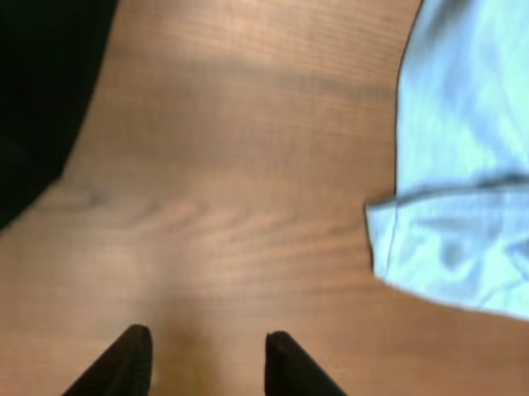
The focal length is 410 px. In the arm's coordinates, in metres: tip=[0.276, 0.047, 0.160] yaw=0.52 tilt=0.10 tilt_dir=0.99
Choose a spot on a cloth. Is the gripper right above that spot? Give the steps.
Cloth: pixel (491, 236)
Spot straight below the gripper: (184, 146)
Error right in the picture: about 0.216 m
Error up in the picture: about -0.066 m
Picture right, in the arm's axes = (cos(yaw), sin(yaw)) = (cos(0.52), sin(0.52)) = (0.868, 0.497)
Picture up, in the arm's axes = (-sin(yaw), cos(yaw)) = (-0.497, 0.868)
Move = error right * picture right + error up * picture up = 0.216 * (0.868, 0.497) + (-0.066) * (-0.497, 0.868) = (0.220, 0.050) m
Goal = tip + move = (0.276, 0.047) + (0.220, 0.050) = (0.496, 0.097) m
Distance to move = sqrt(0.220^2 + 0.050^2) = 0.226 m
Lined up (within 0.02 m)? 0.226 >= 0.02, so no
